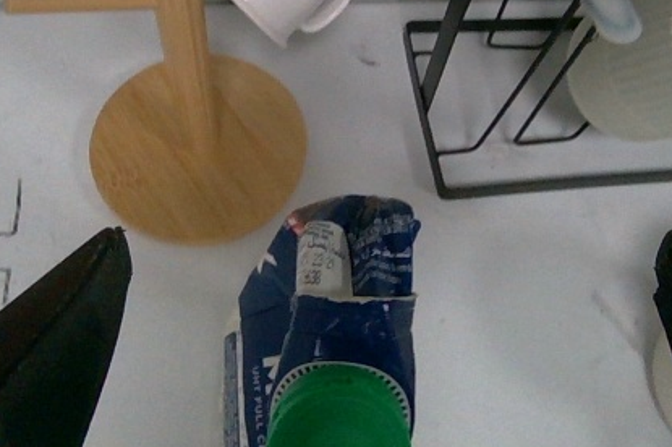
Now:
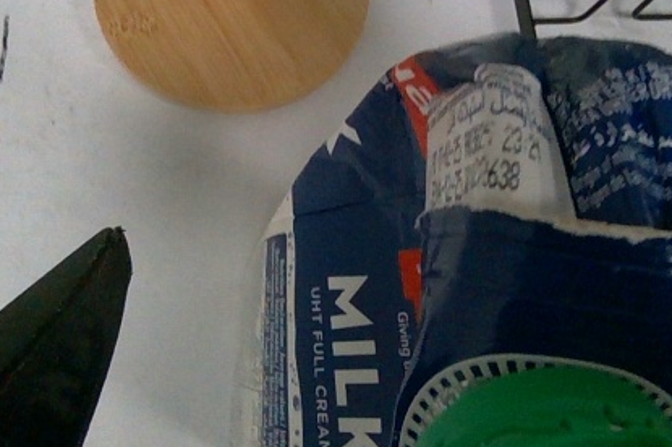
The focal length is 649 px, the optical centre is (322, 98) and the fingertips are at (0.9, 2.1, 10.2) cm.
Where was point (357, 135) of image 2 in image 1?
[274, 259]
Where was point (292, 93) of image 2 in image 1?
[247, 225]
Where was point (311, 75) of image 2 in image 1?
[262, 210]
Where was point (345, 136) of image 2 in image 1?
[267, 261]
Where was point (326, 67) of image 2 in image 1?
[273, 202]
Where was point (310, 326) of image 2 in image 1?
[252, 394]
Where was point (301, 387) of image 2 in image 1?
[249, 439]
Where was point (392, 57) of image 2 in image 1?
[323, 191]
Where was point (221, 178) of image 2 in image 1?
[192, 297]
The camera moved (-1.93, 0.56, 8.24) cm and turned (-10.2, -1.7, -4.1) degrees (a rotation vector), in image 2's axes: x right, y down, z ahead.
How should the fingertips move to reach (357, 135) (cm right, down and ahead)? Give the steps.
Match in image 1: (274, 259)
Lens distortion: small
Without the rotation = (274, 259) rotated by (10.2, 1.7, 4.1) degrees = (287, 137)
Parallax in x = 287 - 357 = -70 px
Pixels from centre = 287 - 322 = -35 px
Depth = (focal length · move right - pixels from centre · move ahead) / parallax = (649 · (-1.93) - (-35) · 8.24) / (-70) = (-1252.57 - (-288.4)) / (-70) = -964.17 / (-70) = 13.8 cm
Right of the camera = (x - centre x) · depth / focal length = (357 - 322) · 13.8 / 649 = 0.7 cm
Down from the camera = (y - centre y) · depth / focal length = (135 - 98) · 13.8 / 649 = 0.8 cm
From the fingertips = (right, down, depth) - fingertips = (0.7, 0.8, 13.8) - (0.9, 2.1, 10.2) = (-0.2, -1.3, 3.6) cm
If I closed now, would that point be between the fingertips? no
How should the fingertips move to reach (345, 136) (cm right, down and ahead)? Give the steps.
Match in image 1: (267, 261)
Lens distortion: small
Without the rotation = (267, 261) rotated by (10.2, 1.7, 4.1) degrees = (281, 139)
Parallax in x = 281 - 345 = -64 px
Pixels from centre = 281 - 322 = -41 px
Depth = (focal length · move right - pixels from centre · move ahead) / parallax = (649 · (-1.93) - (-41) · 8.24) / (-64) = (-1252.57 - (-337.84)) / (-64) = -914.73 / (-64) = 14.3 cm
Right of the camera = (x - centre x) · depth / focal length = (345 - 322) · 14.3 / 649 = 0.5 cm
Down from the camera = (y - centre y) · depth / focal length = (136 - 98) · 14.3 / 649 = 0.8 cm
From the fingertips = (right, down, depth) - fingertips = (0.5, 0.8, 14.3) - (0.9, 2.1, 10.2) = (-0.4, -1.3, 4.1) cm
If I closed now, would that point be between the fingertips? no
